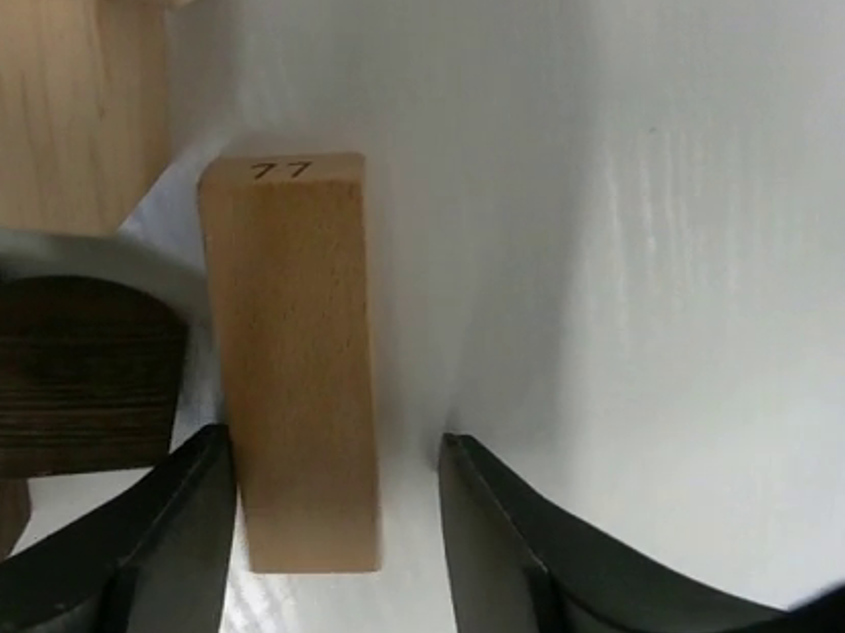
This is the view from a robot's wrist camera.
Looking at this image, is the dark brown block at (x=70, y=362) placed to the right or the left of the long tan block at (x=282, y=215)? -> left
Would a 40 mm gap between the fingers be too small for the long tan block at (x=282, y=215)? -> No.
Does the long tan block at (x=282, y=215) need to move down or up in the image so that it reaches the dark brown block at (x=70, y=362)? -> down
